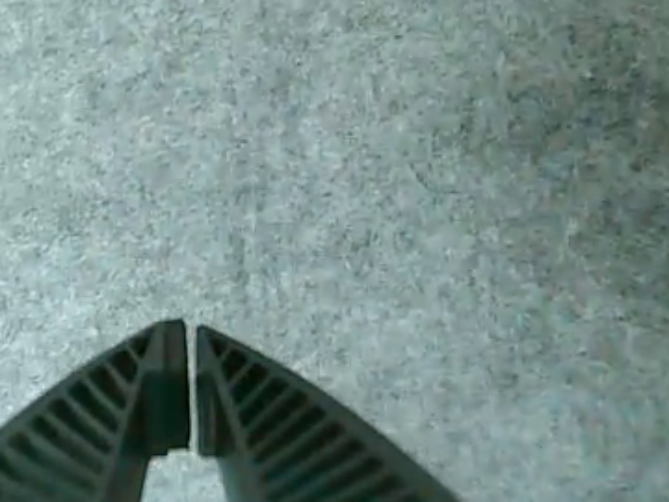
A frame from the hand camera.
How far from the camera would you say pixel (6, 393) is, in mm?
305
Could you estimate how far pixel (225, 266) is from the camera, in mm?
299
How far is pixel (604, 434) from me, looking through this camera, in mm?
282
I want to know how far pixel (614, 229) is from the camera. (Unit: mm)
285
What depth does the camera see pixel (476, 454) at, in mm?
286
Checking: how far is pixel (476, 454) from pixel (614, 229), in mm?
86
